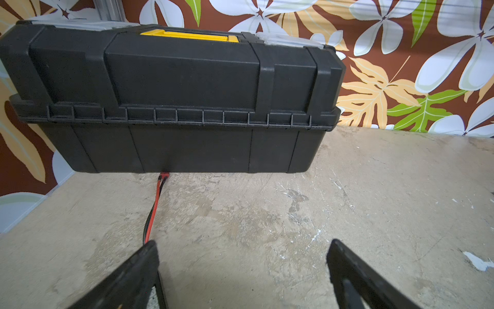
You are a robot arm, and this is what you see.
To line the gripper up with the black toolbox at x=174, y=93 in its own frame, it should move 8.5 centimeters to the left and 5.3 centimeters up.
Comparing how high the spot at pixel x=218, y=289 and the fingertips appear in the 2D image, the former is lower.
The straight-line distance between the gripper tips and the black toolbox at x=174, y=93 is 18.2 centimeters.
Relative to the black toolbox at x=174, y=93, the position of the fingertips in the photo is lower.
